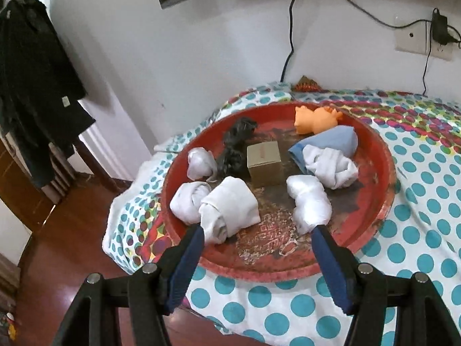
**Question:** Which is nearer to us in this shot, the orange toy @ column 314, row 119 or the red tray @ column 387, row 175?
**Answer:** the red tray

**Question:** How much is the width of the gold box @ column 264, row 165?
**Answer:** 43 millimetres

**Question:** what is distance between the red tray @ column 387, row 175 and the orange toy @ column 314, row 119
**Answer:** 151 millimetres

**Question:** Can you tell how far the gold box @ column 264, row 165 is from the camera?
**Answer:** 264 millimetres

